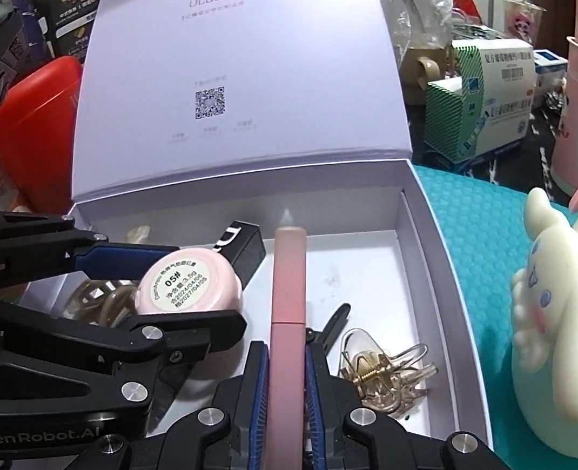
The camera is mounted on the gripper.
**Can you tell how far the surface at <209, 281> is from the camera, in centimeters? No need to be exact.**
14 cm.

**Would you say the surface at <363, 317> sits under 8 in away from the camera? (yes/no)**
Yes.

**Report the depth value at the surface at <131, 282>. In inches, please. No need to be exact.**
6 in.

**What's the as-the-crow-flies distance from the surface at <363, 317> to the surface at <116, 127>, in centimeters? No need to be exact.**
20 cm.

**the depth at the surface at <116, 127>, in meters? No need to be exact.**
0.19 m.

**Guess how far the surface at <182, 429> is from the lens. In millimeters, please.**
67 mm.

